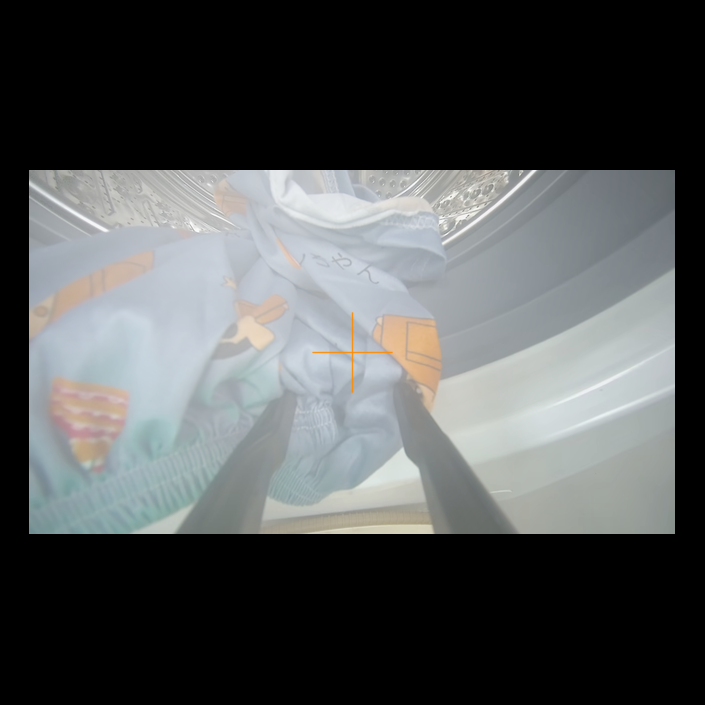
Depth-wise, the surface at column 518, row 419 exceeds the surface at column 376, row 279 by 0.034 m.
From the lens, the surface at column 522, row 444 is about 0.150 m away.
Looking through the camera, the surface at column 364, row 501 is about 0.238 m away.
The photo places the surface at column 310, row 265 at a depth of 0.107 m.
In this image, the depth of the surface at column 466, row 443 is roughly 0.157 m.
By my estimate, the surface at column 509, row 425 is 0.149 m from the camera.
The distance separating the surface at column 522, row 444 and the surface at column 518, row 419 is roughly 0.019 m.
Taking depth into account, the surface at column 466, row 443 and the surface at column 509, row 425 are 0.028 m apart.
